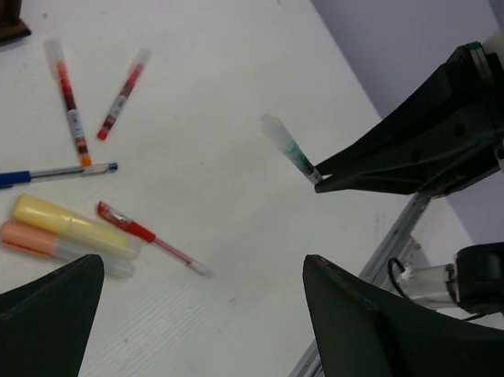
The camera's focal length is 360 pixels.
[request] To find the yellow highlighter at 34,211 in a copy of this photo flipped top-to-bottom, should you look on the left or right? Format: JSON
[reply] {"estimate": "left"}
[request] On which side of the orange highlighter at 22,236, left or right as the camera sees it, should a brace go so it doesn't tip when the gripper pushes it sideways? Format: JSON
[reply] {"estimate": "left"}
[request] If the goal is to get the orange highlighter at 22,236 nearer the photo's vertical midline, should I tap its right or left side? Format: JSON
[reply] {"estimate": "left"}
